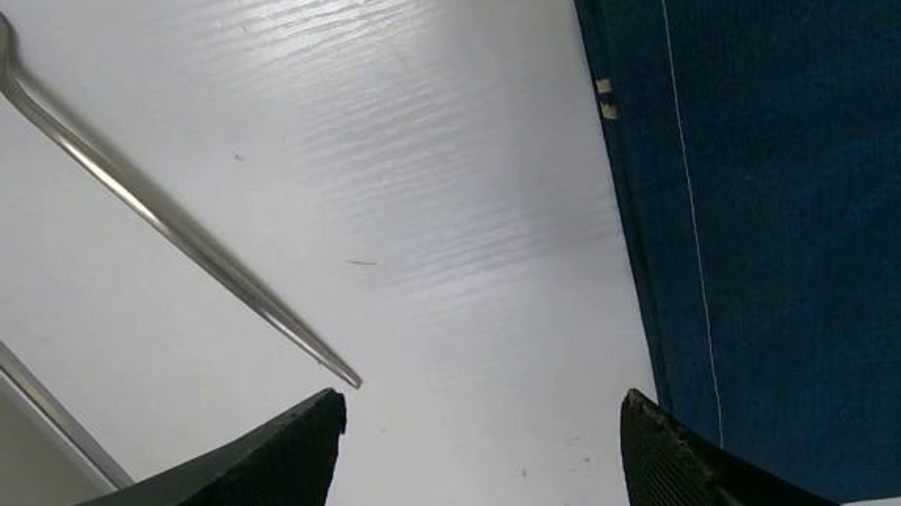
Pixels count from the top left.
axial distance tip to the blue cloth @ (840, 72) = 10.0 cm.
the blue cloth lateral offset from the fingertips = Right by 11.0 cm.
